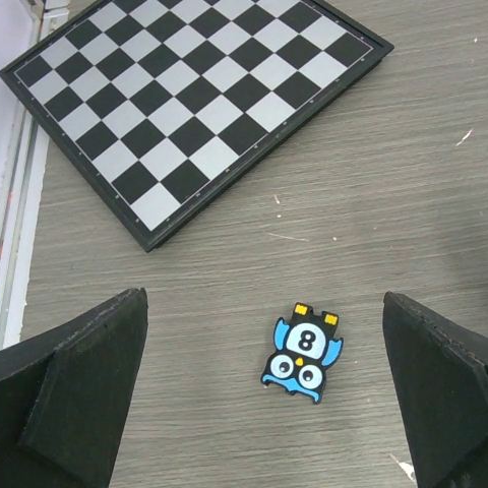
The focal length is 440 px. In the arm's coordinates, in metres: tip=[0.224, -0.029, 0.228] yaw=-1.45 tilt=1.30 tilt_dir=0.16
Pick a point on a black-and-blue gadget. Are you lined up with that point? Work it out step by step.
Black-and-blue gadget: pixel (303, 351)
Where the gripper would land if lowered straight down: (301, 378)
Gap right in the image: about 0.002 m
Gap up in the image: about 0.020 m
Image right, in the arm's axes = (cos(yaw), sin(yaw)) = (cos(-1.45), sin(-1.45)) = (0.121, -0.993)
Image up, in the arm's axes = (-sin(yaw), cos(yaw)) = (0.993, 0.121)
Move = gap right * image right + gap up * image up = 0.002 * (0.121, -0.993) + 0.020 * (0.993, 0.121) = (0.020, 0.000) m
Goal = tip + move = (0.224, -0.029) + (0.020, 0.000) = (0.244, -0.029) m
Length of the move = sqrt(0.020^2 + 0.000^2) = 0.02000 m
Lined up (within 0.02 m)? 0.02000 >= 0.02, so no
